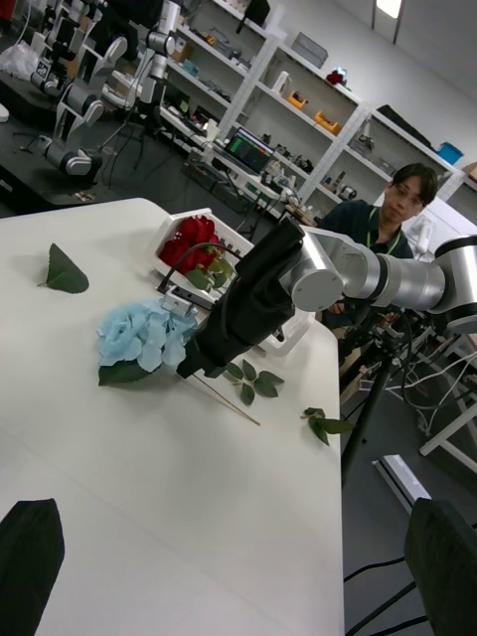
Distance from the surface at <115, 100> to the surface at <279, 118>? Round it. Spell it out.
Answer:
eight feet
Camera-to-surface at <279, 118> range? Round it. Spell it out.
Answer:
nineteen feet
What distance is the surface at <259, 161> from the camera at? Round it. Spell it out.
Answer:
eleven feet
distance the surface at <259, 161> and the surface at <64, 163>
Round it. Spell it out.
Answer:
five feet
Which one's nearer, the surface at <309, 181> or the surface at <115, 100>?
Answer:
the surface at <115, 100>
Guess how far the surface at <297, 160> is from the lens. Round it. Spell it out.
Answer:
nineteen feet
